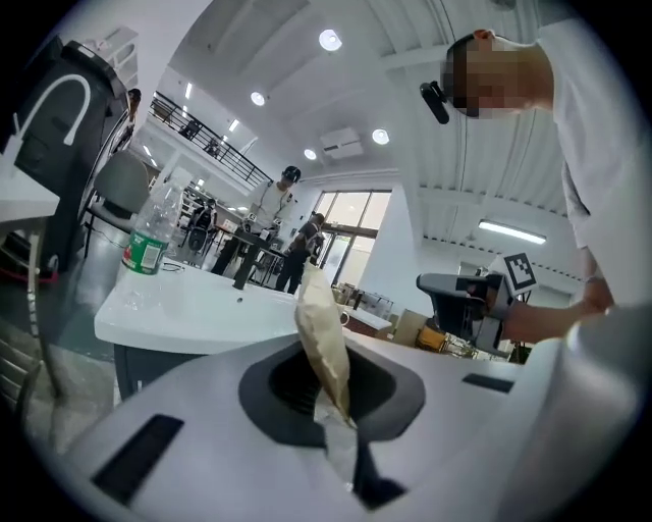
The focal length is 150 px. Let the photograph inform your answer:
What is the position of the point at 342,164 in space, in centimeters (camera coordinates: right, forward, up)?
(70.2, 575.1, 388.8)

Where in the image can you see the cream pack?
(324,342)

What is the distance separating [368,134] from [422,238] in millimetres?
3677

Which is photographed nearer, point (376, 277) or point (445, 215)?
point (445, 215)

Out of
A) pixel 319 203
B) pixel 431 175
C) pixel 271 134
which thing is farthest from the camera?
pixel 319 203

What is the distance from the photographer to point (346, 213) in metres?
5.694

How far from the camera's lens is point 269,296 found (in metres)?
0.653

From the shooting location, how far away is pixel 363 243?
4931 millimetres

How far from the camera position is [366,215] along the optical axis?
5.237 meters

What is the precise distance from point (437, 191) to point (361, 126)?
363.1 centimetres

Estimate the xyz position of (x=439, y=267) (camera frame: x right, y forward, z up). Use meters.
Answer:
(2.880, 3.377, -0.226)

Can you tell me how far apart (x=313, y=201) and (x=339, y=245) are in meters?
2.751

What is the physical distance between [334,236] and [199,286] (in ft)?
17.511

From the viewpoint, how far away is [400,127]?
1285mm

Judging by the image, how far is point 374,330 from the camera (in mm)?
1044

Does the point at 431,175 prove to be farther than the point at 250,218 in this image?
Yes

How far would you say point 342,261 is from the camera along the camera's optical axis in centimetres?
503.8

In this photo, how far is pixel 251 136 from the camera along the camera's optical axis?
4615 millimetres
